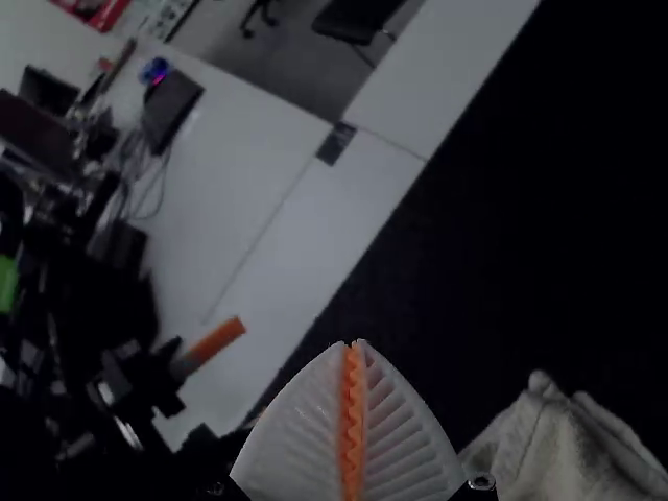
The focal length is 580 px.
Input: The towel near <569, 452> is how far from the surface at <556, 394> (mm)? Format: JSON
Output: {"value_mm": 40}
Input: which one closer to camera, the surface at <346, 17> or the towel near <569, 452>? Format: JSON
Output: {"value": "towel near <569, 452>"}
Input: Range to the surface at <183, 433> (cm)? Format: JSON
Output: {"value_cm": 59.6}
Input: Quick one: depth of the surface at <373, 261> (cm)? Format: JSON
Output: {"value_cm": 45.0}
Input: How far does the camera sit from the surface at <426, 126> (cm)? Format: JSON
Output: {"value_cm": 49.8}
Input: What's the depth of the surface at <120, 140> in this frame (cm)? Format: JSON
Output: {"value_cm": 167.5}
